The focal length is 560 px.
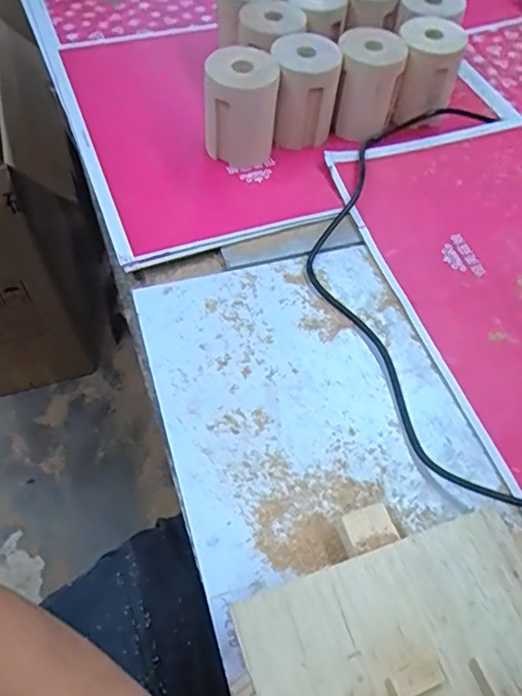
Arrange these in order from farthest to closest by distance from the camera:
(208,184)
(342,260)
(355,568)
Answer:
(208,184)
(342,260)
(355,568)

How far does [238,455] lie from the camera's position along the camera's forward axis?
0.469 meters

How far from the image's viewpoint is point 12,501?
1.167 meters

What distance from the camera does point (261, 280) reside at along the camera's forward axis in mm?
573

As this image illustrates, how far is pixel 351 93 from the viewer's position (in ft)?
2.156

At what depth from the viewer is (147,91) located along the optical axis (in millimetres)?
733

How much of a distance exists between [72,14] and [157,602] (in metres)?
0.801

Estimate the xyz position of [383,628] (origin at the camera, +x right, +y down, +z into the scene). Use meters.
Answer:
(0.081, 0.184, 0.369)

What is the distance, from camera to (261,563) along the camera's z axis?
422 millimetres

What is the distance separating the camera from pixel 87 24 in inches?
32.05

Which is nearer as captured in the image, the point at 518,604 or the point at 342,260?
the point at 518,604

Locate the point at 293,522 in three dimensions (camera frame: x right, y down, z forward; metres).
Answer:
(0.026, 0.136, 0.439)

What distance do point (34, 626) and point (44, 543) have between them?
0.923 m

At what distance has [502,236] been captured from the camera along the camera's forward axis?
62.5 centimetres

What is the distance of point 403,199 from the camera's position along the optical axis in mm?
642

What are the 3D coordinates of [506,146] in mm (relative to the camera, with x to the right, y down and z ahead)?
(303, -249, 699)

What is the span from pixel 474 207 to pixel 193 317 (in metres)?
0.348

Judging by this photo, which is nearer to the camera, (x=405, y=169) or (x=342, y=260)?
(x=342, y=260)

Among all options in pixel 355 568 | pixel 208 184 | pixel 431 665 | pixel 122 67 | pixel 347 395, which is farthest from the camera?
pixel 122 67

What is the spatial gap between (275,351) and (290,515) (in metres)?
0.155

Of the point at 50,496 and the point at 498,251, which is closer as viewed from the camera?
the point at 498,251

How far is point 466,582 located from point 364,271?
1.034 feet

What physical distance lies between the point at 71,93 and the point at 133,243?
0.269 m
